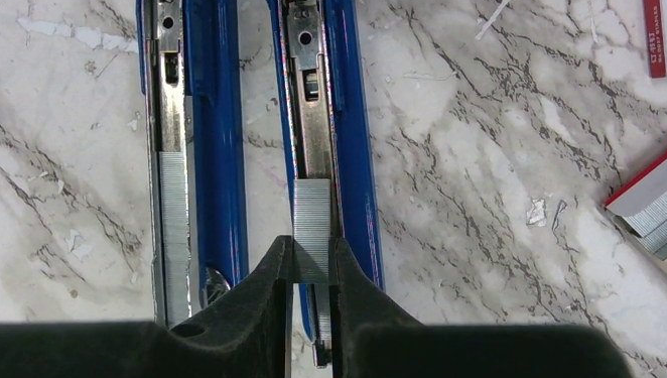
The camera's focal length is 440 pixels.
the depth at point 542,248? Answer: Point 542,248 has a depth from the camera of 17.6 cm.
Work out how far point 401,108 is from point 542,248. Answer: The 3D distance between point 401,108 and point 542,248 comes to 8.0 cm.
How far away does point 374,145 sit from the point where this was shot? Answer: The estimated depth of point 374,145 from the camera is 17.8 cm.
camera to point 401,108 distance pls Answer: The distance between the camera and point 401,108 comes out to 17.4 cm.
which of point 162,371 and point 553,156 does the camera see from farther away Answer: Between point 162,371 and point 553,156, the object deeper in the scene is point 553,156.
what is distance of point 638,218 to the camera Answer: By my estimate, point 638,218 is 15.9 cm from the camera.
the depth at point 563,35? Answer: By my estimate, point 563,35 is 16.0 cm from the camera.
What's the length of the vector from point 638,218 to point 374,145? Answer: The vector from point 638,218 to point 374,145 has a length of 10.1 cm.
